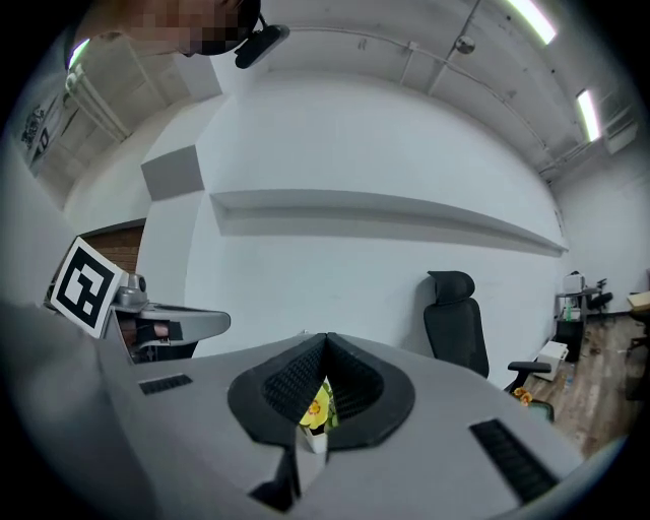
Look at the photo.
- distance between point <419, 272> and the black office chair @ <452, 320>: 28.5cm
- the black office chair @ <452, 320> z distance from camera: 56.1cm
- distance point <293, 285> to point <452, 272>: 82.6cm
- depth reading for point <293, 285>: 67.1cm
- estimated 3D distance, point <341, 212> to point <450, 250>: 68.8cm
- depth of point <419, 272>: 73.0cm
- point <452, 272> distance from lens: 68.7cm
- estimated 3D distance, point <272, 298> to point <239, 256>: 25.9cm
